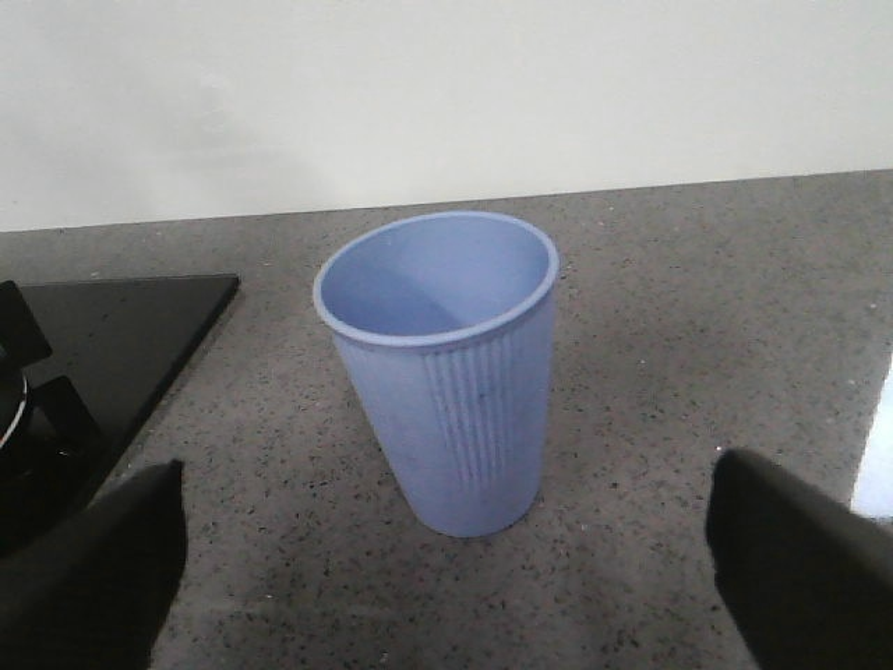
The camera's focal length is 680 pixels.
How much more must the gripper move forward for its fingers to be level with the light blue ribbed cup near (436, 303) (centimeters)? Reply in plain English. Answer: Counting only the direction the gripper points, the light blue ribbed cup near (436, 303) is ahead of the jaw tips by 15.8 cm.
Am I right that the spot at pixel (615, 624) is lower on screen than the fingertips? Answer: Yes.
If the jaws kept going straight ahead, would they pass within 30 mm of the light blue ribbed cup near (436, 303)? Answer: Yes
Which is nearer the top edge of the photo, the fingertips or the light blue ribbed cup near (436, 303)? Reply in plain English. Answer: The light blue ribbed cup near (436, 303) is nearer the top of the photo than the fingertips.
